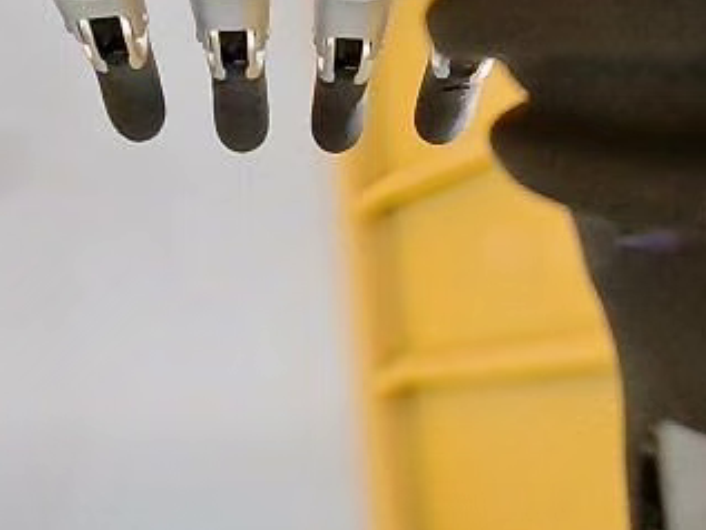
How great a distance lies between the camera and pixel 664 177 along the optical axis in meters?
0.066

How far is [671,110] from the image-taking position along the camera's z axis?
0.064 meters

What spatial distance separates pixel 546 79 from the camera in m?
0.071

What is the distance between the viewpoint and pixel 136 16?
15.6 cm

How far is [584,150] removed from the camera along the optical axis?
7.1 cm

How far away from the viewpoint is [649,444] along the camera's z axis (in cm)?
10.6

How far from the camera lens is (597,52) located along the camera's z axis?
0.212 feet

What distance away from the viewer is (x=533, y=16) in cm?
6.6

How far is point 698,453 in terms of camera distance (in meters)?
0.101
